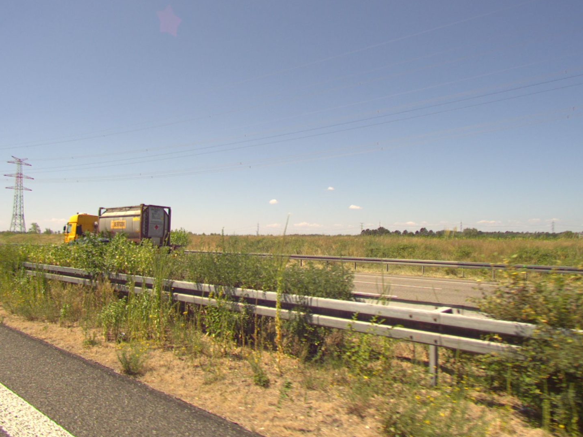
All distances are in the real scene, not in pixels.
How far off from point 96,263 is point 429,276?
1836cm

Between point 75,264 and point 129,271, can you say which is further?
point 75,264

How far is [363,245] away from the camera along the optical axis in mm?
28634

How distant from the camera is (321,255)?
29704mm

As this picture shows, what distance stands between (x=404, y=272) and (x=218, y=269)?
20229mm

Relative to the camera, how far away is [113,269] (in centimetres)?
700

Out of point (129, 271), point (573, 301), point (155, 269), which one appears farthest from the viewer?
point (129, 271)

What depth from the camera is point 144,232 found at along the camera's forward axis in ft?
88.3

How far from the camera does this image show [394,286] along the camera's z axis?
4.34m

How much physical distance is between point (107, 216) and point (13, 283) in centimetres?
2594

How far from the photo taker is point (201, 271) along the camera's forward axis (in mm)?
6390

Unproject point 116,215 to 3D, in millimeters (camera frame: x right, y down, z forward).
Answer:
(-13278, -249, 29674)

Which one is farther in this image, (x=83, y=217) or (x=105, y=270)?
(x=83, y=217)

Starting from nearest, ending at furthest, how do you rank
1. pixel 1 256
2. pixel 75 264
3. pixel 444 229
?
1. pixel 75 264
2. pixel 1 256
3. pixel 444 229

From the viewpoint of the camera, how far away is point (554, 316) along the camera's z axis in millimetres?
3279

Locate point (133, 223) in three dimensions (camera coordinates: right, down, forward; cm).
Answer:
(-1120, 33, 2783)

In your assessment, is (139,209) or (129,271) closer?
(129,271)

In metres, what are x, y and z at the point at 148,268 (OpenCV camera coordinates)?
(-2.59, 0.88, 7.10)

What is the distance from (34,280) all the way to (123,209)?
21219 millimetres

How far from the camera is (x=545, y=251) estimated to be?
2201cm

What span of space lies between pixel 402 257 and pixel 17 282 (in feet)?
70.8

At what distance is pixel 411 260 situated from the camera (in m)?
25.7

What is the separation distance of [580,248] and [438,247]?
689 centimetres
